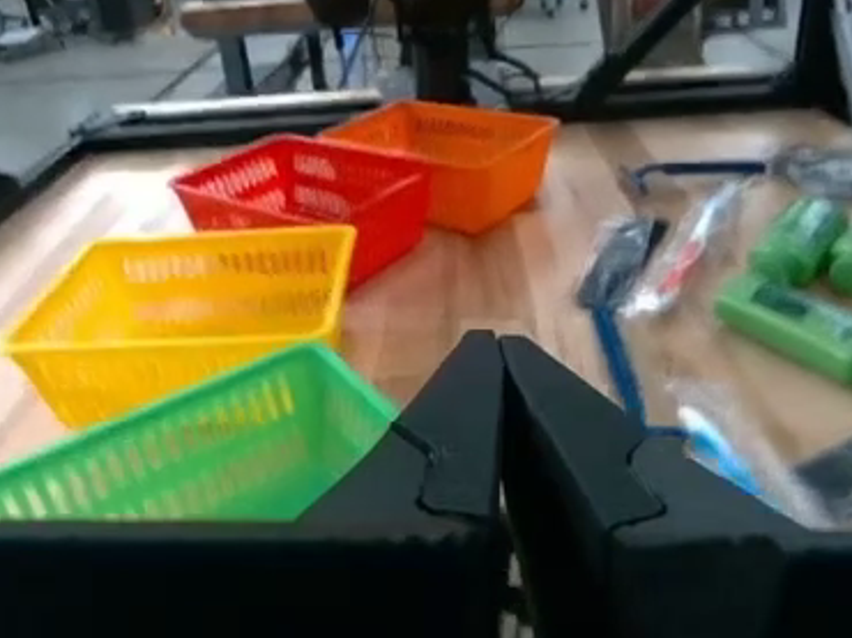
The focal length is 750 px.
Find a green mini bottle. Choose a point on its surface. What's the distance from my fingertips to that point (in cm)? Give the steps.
Where the fingertips would meet: pixel (498, 384), depth ≈ 11.0 cm
Green mini bottle: pixel (825, 337), depth ≈ 39.3 cm
Ahead = object depth − fingertip depth = 39.3 − 11.0 = 28.3 cm
Right of the fingertips ≈ 20.0 cm
Down from the fingertips ≈ 2.5 cm
Total distance = √(ahead² + right² + down²) = √(28.3² + 20.0² + 2.5²) = 34.7 cm
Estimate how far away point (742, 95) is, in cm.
80.8
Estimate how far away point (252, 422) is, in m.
0.33
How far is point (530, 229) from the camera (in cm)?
59.1
